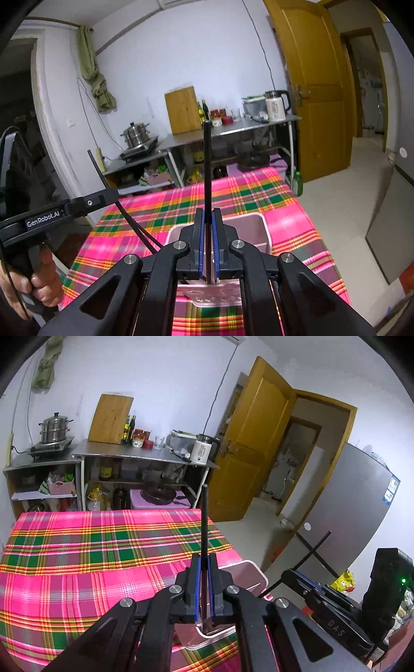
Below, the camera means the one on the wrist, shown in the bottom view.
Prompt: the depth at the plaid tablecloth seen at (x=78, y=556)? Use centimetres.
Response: 28.7 centimetres

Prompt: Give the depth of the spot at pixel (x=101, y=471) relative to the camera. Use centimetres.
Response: 112.5 centimetres

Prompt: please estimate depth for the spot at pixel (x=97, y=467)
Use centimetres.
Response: 108.1 centimetres

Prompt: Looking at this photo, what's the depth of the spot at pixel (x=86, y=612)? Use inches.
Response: 7.8 inches

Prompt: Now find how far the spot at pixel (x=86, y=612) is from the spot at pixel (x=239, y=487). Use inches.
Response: 71.1 inches

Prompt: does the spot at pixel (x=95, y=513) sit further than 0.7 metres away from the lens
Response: No

